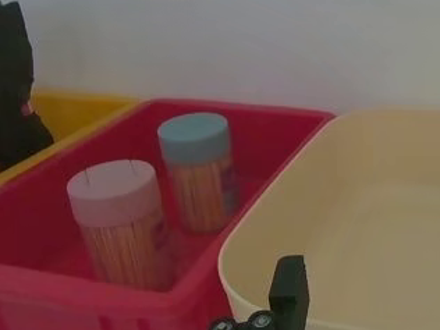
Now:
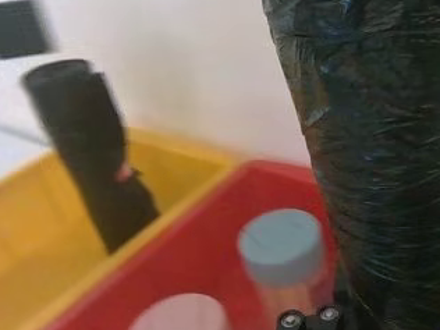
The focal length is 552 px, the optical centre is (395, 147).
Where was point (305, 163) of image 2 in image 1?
[206, 97]
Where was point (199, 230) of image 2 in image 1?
[110, 146]
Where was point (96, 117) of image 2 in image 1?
[8, 44]
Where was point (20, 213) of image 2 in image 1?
out of view
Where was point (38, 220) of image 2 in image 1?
out of view
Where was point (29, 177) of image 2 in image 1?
out of view
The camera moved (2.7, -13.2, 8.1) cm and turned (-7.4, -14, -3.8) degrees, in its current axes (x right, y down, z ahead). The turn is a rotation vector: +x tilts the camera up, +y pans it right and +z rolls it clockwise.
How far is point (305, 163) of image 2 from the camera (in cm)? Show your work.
In image 1: (206, 97)
Lens distortion: small
With the camera's turn undone = (206, 97) rotated by (7.4, 14, 3.8) degrees = (351, 20)
Shift in y = 20 − 163 = -143 px
Pixels from centre = 20 − 147 = -127 px
Depth = (focal length × move down − pixels from centre × move ahead) / shift = (552 × (-13.2) − (-127) × 8.1) / (-143) = (-7286.4 − (-1028.7)) / (-143) = -6257.7 / (-143) = 43.8 cm
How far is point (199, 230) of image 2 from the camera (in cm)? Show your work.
In image 1: (110, 146)
Lens distortion: small
With the camera's turn undone = (110, 146) rotated by (7.4, 14, 3.8) degrees = (265, 64)
Shift in y = 64 − 230 = -166 px
Pixels from centre = 64 − 147 = -83 px
Depth = (focal length × move down − pixels from centre × move ahead) / shift = (552 × (-13.2) − (-83) × 8.1) / (-166) = (-7286.4 − (-672.3)) / (-166) = -6614.1 / (-166) = 39.8 cm
